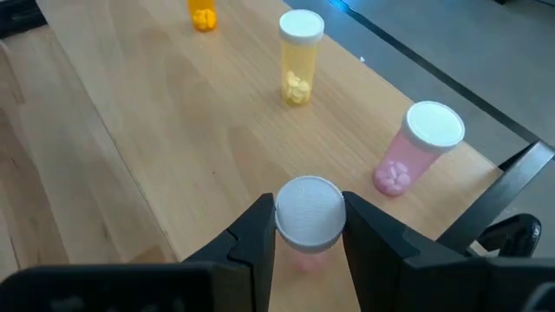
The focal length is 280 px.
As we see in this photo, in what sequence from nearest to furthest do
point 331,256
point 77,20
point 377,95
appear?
1. point 331,256
2. point 377,95
3. point 77,20

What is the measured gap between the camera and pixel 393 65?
170.0cm

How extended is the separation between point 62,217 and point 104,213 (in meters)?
0.05

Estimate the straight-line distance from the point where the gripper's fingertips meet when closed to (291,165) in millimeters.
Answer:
84

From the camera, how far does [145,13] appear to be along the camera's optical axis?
271 millimetres

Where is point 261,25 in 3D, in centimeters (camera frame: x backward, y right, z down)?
(-26.9, -2.0, -12.6)

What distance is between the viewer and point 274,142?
0.660ft

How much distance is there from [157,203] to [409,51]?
1.94 m

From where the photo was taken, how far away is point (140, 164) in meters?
0.18

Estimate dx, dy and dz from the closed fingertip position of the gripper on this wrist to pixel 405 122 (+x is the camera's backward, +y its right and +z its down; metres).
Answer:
(-0.020, 0.046, -0.034)

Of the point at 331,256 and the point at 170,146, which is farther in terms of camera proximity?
the point at 170,146

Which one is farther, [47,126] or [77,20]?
[47,126]

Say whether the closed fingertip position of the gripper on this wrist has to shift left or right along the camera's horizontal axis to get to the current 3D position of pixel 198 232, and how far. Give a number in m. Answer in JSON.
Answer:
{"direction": "left", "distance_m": 0.059}

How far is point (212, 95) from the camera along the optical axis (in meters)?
0.22

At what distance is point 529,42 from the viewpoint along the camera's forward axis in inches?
71.75

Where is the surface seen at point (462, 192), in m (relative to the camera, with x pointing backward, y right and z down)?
(-0.177, 0.115, 0.023)

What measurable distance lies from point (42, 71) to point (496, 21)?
2.53 metres

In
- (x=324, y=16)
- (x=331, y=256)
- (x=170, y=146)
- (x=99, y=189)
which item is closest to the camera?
(x=331, y=256)

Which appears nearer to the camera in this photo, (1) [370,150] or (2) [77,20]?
(1) [370,150]

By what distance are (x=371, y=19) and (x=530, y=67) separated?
1014mm

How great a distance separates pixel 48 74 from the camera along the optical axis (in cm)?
42.8

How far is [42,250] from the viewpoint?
11.65 inches

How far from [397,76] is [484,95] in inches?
19.36

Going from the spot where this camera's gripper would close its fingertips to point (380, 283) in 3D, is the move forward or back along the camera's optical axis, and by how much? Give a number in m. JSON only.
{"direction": "back", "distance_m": 0.040}

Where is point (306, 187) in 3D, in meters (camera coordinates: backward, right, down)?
(-0.103, 0.009, 0.012)

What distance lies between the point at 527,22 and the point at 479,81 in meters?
0.77

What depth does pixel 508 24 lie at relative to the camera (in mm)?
1921
